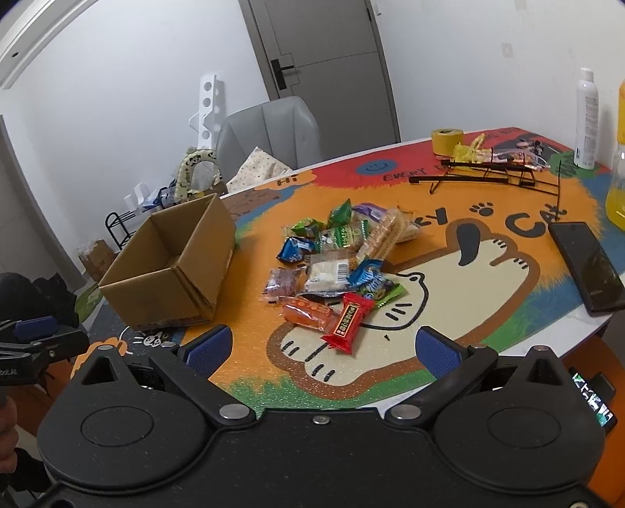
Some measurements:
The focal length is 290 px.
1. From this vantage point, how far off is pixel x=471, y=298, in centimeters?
29.2 centimeters.
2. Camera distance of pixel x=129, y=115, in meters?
1.681 meters.
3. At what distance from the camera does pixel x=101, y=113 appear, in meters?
1.604 meters.
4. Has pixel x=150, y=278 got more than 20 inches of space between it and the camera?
No.
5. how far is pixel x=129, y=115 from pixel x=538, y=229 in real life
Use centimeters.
245.3 centimeters.
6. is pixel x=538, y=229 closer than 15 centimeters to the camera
No.
